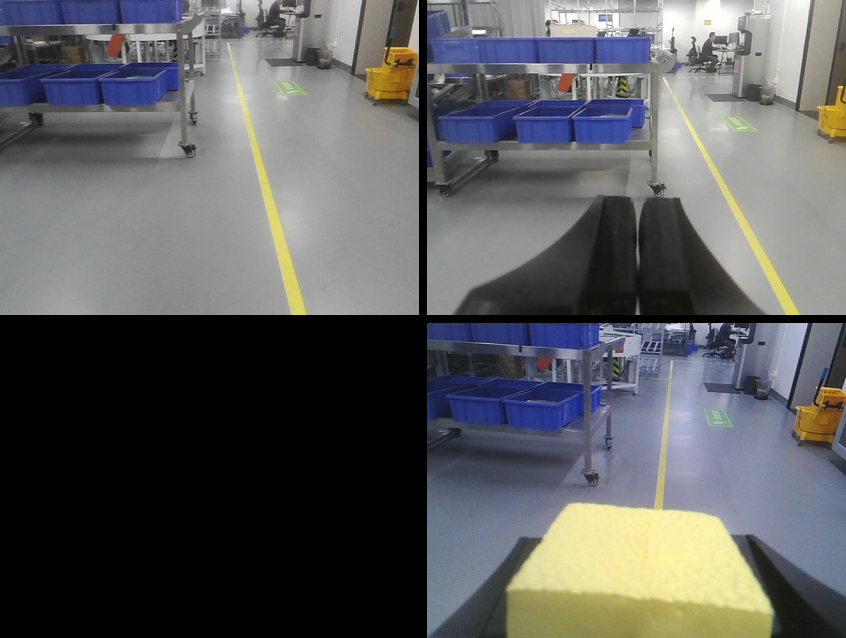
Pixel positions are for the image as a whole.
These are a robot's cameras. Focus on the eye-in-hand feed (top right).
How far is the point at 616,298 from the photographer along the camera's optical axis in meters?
0.072

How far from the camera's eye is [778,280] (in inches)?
55.73

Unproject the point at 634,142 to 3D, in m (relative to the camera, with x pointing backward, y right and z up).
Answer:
(-2.039, 0.037, -0.005)

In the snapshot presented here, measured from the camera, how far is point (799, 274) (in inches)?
57.25

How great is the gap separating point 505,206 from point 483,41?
40.68 inches

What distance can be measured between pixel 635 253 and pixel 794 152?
10.715ft

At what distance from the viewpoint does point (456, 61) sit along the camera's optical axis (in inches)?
78.13

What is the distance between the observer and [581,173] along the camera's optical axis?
8.487 ft

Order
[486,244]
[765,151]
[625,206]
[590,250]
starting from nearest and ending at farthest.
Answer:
1. [590,250]
2. [625,206]
3. [486,244]
4. [765,151]

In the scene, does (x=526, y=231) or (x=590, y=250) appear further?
(x=526, y=231)

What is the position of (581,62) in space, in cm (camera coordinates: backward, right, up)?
(-193.6, -28.3, 47.5)

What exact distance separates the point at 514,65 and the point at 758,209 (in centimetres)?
172.1

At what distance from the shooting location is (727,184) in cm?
235.1

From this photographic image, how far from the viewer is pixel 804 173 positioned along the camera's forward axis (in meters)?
2.521

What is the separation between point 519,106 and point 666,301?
2.662 metres

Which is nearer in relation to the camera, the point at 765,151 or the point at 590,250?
the point at 590,250

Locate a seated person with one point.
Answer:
[710,47]

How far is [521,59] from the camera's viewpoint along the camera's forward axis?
197.2cm
